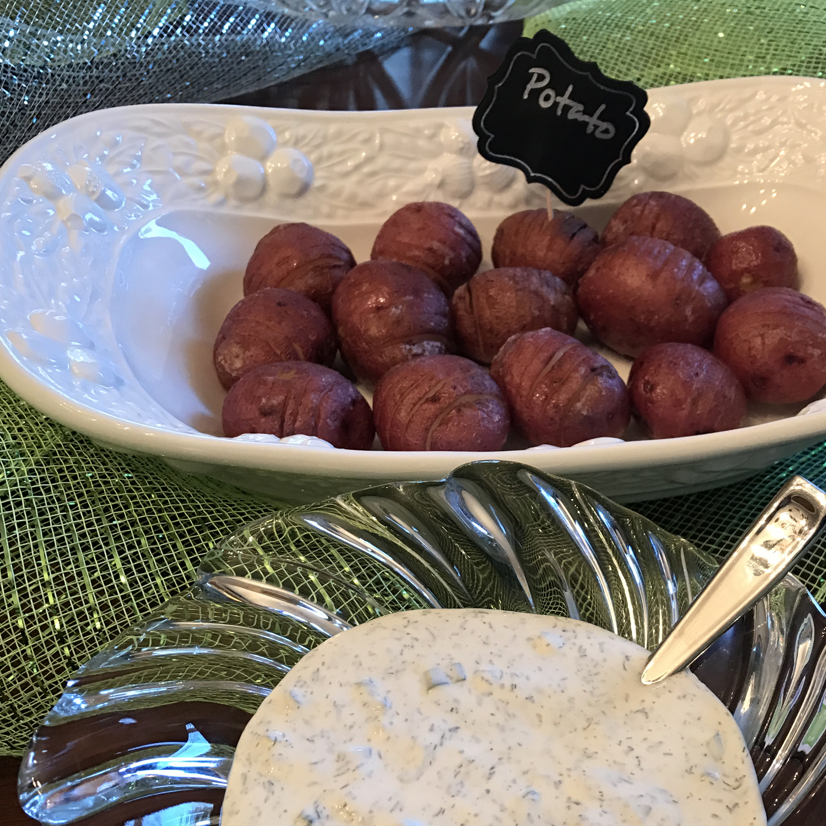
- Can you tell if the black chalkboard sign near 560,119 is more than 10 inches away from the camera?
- Yes
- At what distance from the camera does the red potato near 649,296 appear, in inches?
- 19.5 inches
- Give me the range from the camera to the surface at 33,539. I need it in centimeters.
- 42.0 centimeters
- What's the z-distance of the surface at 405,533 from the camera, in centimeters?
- 38.0 centimeters
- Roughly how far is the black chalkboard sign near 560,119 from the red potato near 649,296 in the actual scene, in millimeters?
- 84 millimeters
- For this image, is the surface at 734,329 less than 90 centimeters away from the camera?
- Yes
